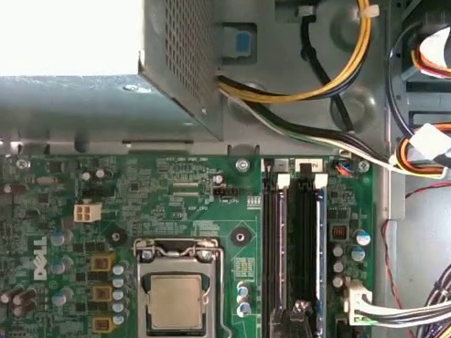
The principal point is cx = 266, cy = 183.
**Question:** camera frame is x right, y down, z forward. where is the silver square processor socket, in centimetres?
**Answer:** (-5.4, 6.6, 21.4)

